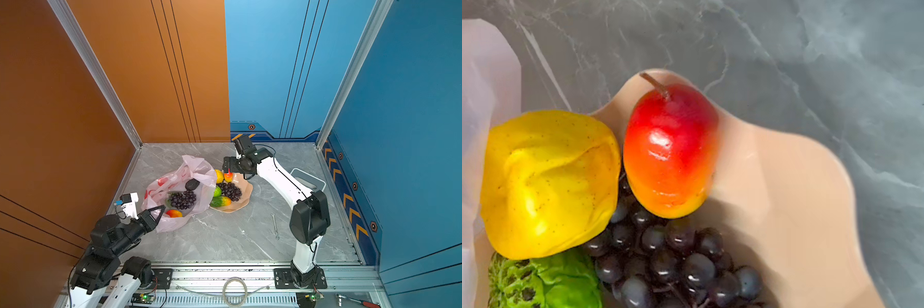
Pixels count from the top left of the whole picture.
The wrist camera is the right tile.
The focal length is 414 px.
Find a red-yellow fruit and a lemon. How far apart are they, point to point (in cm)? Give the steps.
Red-yellow fruit: pixel (669, 150), depth ≈ 19.6 cm
Lemon: pixel (548, 182), depth ≈ 18.6 cm
Offset across the image ≈ 5.7 cm
Depth offset = 19.6 - 18.6 = 1.0 cm
Straight-line distance = sqrt(offset across the image^2 + depth offset^2) = sqrt(5.7^2 + 1.0^2) = 5.8 cm
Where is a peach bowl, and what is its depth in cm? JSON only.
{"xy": [812, 223], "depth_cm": 21.5}
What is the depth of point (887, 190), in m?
0.245
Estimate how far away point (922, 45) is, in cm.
24.6
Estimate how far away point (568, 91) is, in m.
0.321
